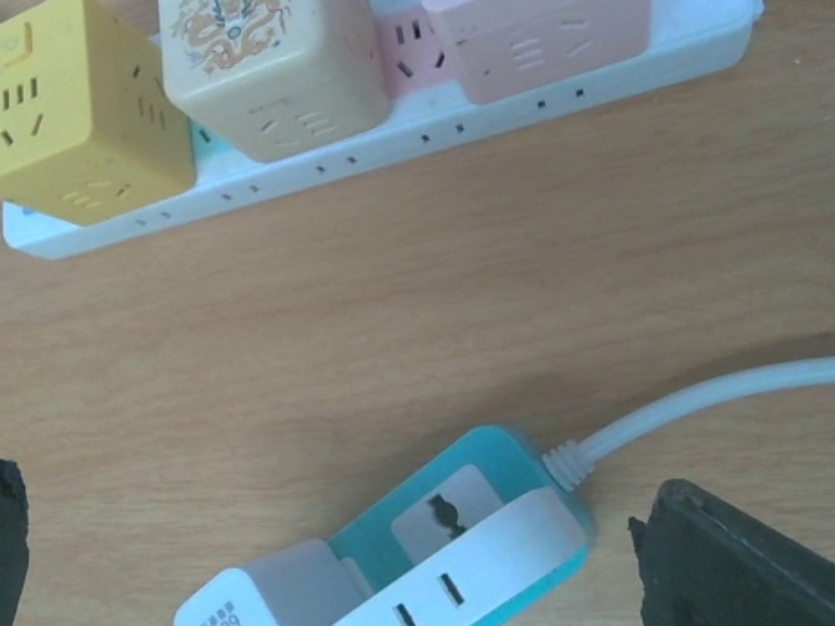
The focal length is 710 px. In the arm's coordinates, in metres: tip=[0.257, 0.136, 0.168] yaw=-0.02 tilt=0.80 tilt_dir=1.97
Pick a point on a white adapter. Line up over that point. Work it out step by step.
White adapter: pixel (450, 605)
Where the gripper would land: (501, 484)
Error right in the image: about -0.003 m
Error up in the image: about -0.023 m
Image right, in the arm's axes = (cos(yaw), sin(yaw)) = (cos(-0.02), sin(-0.02)) = (1.000, -0.020)
Image up, in the arm's axes = (-sin(yaw), cos(yaw)) = (0.020, 1.000)
Move = error right * image right + error up * image up = -0.003 * (1.000, -0.020) + (-0.023) * (0.020, 1.000) = (-0.003, -0.023) m
Goal = tip + move = (0.257, 0.136) + (-0.003, -0.023) = (0.254, 0.113) m
Length of the move = sqrt((-0.003)^2 + (-0.023)^2) = 0.023 m
Lined up before moving (within 0.02 m)? 0.023 >= 0.02, so no
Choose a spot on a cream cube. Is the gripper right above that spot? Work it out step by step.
Cream cube: pixel (263, 29)
Where the gripper would land: (501, 484)
Error right in the image: about -0.051 m
Error up in the image: about 0.128 m
Image right, in the arm's axes = (cos(yaw), sin(yaw)) = (cos(-0.02), sin(-0.02)) = (1.000, -0.020)
Image up, in the arm's axes = (-sin(yaw), cos(yaw)) = (0.020, 1.000)
Move = error right * image right + error up * image up = -0.051 * (1.000, -0.020) + 0.128 * (0.020, 1.000) = (-0.048, 0.129) m
Goal = tip + move = (0.257, 0.136) + (-0.048, 0.129) = (0.209, 0.265) m
Length of the move = sqrt((-0.048)^2 + 0.129^2) = 0.138 m
Lined up (within 0.02 m)? 0.138 >= 0.02, so no
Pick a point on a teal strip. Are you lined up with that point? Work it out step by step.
Teal strip: pixel (477, 461)
Where the gripper would land: (501, 484)
Error right in the image: about -0.007 m
Error up in the image: about 0.007 m
Image right, in the arm's axes = (cos(yaw), sin(yaw)) = (cos(-0.02), sin(-0.02)) = (1.000, -0.020)
Image up, in the arm's axes = (-sin(yaw), cos(yaw)) = (0.020, 1.000)
Move = error right * image right + error up * image up = -0.007 * (1.000, -0.020) + 0.007 * (0.020, 1.000) = (-0.007, 0.007) m
Goal = tip + move = (0.257, 0.136) + (-0.007, 0.007) = (0.250, 0.143) m
Length of the move = sqrt((-0.007)^2 + 0.007^2) = 0.010 m
Lined up (within 0.02 m)? 0.010 < 0.02, so yes
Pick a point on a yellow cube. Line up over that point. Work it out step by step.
Yellow cube: pixel (65, 110)
Where the gripper would land: (501, 484)
Error right in the image: about -0.122 m
Error up in the image: about 0.117 m
Image right, in the arm's axes = (cos(yaw), sin(yaw)) = (cos(-0.02), sin(-0.02)) = (1.000, -0.020)
Image up, in the arm's axes = (-sin(yaw), cos(yaw)) = (0.020, 1.000)
Move = error right * image right + error up * image up = -0.122 * (1.000, -0.020) + 0.117 * (0.020, 1.000) = (-0.120, 0.119) m
Goal = tip + move = (0.257, 0.136) + (-0.120, 0.119) = (0.137, 0.255) m
Length of the move = sqrt((-0.120)^2 + 0.119^2) = 0.169 m
Lined up before moving (within 0.02 m)? 0.169 >= 0.02, so no
